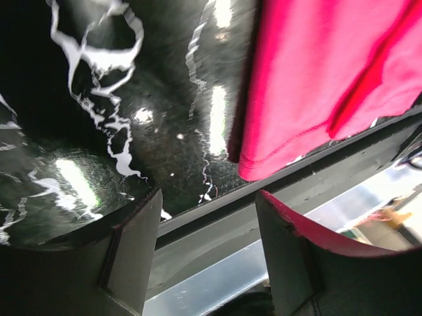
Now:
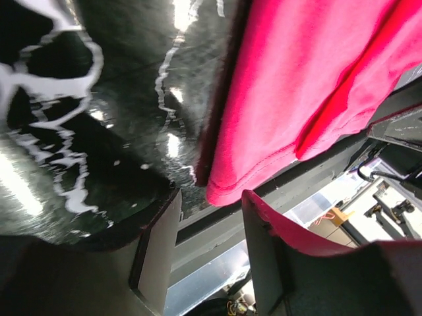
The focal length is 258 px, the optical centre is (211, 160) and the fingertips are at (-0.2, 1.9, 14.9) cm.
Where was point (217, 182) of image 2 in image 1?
[247, 155]
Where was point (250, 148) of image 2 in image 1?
[279, 124]
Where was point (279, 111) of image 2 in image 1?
[308, 86]
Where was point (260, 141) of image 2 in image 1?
[289, 118]
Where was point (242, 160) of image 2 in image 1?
[271, 135]
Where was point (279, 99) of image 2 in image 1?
[306, 73]
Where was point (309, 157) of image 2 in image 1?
[343, 135]
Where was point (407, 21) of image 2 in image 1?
out of view
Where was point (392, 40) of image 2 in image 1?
out of view
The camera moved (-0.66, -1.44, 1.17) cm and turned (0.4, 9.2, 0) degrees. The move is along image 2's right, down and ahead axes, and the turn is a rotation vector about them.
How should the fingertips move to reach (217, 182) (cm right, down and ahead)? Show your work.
In image 1: (247, 155)
Lens distortion: small
Corrected for the turn = (247, 155) rotated by (-0.4, -9.2, 0) degrees = (205, 157)
Shift in y = 157 - 182 = -25 px
Pixels from centre = 157 - 160 = -3 px
Depth = (focal length * move down - pixels from centre * move ahead) / shift = (258 * (-1.44) - (-3) * 1.17) / (-25) = (-371.52 - (-3.51)) / (-25) = -368.01 / (-25) = 14.7 cm
Right of the camera = (x - centre x) * depth / focal length = (217 - 211) * 14.7 / 258 = 0.3 cm
Down from the camera = (y - centre y) * depth / focal length = (182 - 160) * 14.7 / 258 = 1.3 cm
Offset = (right, down, depth) - fingertips = (0.3, 1.3, 14.7) - (-0.2, 1.9, 14.9) = (0.5, -0.6, -0.2) cm
Would the fingertips close on that exact spot? yes
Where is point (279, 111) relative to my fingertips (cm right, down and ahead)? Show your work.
In image 1: (308, 86)
Lens distortion: small
Corrected for the turn = (308, 86) rotated by (-0.4, -9.2, 0) degrees = (263, 91)
Shift in y = 91 - 111 = -20 px
Pixels from centre = 91 - 160 = -69 px
Depth = (focal length * move down - pixels from centre * move ahead) / shift = (258 * (-1.44) - (-69) * 1.17) / (-20) = (-371.52 - (-80.73)) / (-20) = -290.79 / (-20) = 14.5 cm
Right of the camera = (x - centre x) * depth / focal length = (279 - 211) * 14.5 / 258 = 3.8 cm
Down from the camera = (y - centre y) * depth / focal length = (111 - 160) * 14.5 / 258 = -2.8 cm
Offset = (right, down, depth) - fingertips = (3.8, -2.8, 14.5) - (-0.2, 1.9, 14.9) = (4.0, -4.7, -0.4) cm
Would the fingertips close on that exact spot? no
